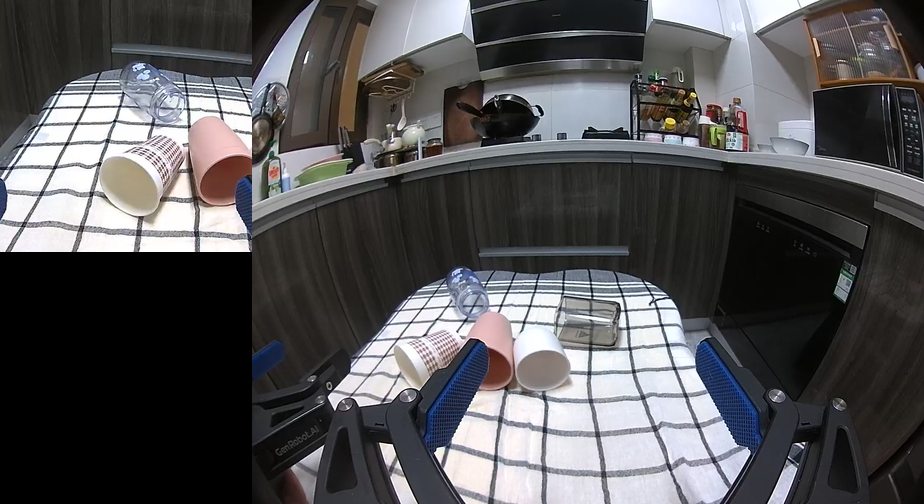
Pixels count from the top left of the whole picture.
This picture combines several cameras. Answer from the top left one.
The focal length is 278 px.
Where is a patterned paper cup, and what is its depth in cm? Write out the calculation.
Pixel: (140, 176)
Edge pixels: (113, 155), (168, 187)
Size in the image = sqrt((168 - 113)^2 + (187 - 155)^2) = 64 px
True size: about 6.4 cm
Depth = focal length * true size / size in the image = 278 * 6.4 / 64 = 27.8 cm
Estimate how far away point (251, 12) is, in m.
0.798
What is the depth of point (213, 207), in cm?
28.4
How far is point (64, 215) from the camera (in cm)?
27.6
